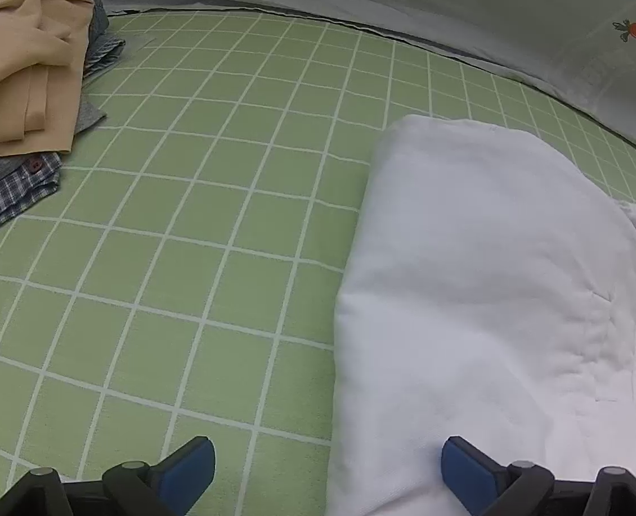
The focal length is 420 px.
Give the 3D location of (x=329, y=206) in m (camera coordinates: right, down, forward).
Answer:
(0.007, -0.032, 0.254)

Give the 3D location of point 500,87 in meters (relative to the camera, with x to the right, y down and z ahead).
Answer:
(0.195, -0.198, 0.405)

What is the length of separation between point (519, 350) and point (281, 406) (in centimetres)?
11.1

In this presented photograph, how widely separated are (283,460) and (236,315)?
7.4 centimetres

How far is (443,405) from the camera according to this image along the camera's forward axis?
0.486 feet

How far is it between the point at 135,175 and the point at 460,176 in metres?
0.197

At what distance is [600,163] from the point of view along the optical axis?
362 mm

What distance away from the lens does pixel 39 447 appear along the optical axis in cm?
14.9

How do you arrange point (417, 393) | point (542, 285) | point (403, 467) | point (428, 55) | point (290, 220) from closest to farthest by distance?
point (403, 467), point (417, 393), point (542, 285), point (290, 220), point (428, 55)

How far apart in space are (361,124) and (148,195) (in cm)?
16.4

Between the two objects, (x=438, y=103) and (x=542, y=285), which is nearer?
(x=542, y=285)

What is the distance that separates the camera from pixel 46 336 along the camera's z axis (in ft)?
0.598

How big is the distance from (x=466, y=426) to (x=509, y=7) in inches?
17.71

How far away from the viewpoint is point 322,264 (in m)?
0.228

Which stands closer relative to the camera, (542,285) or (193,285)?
(542,285)

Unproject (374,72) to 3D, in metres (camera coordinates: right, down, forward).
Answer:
(0.051, -0.179, 0.369)

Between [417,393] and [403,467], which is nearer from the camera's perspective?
[403,467]

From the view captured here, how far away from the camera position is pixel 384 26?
422 millimetres

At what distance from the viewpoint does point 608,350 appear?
173 millimetres

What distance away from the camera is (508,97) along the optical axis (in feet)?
1.296

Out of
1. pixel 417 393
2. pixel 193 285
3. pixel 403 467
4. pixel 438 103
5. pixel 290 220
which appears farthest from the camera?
pixel 438 103

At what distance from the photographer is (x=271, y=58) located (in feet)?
1.185

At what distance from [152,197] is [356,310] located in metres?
0.153
